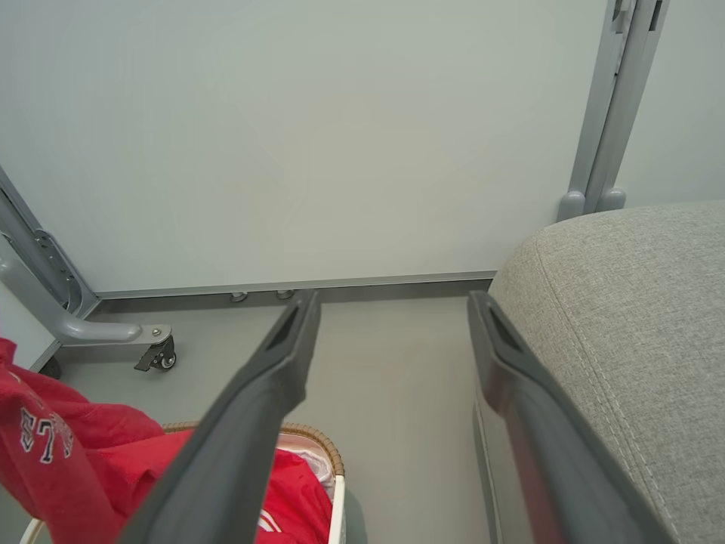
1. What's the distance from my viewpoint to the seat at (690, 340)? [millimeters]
207 mm.
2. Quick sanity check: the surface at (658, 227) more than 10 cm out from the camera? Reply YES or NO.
YES.
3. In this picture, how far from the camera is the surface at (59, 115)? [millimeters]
565 mm.
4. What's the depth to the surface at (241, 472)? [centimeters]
6.4 cm.
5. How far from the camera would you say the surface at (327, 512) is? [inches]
14.8 in.
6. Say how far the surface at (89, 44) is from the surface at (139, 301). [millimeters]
558 mm.
